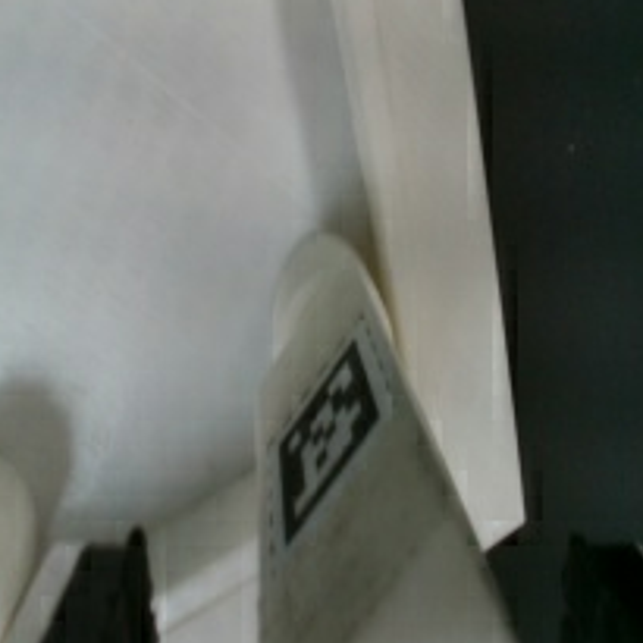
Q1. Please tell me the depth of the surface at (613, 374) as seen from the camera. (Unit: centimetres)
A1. 17.3 centimetres

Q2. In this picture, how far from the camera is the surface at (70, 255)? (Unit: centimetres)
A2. 14.6 centimetres

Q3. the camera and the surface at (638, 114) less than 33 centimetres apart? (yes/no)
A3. Yes

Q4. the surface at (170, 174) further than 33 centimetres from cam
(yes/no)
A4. No

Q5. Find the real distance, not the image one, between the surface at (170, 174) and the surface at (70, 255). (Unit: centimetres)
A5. 3.3 centimetres

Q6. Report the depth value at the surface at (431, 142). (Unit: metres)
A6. 0.123 metres

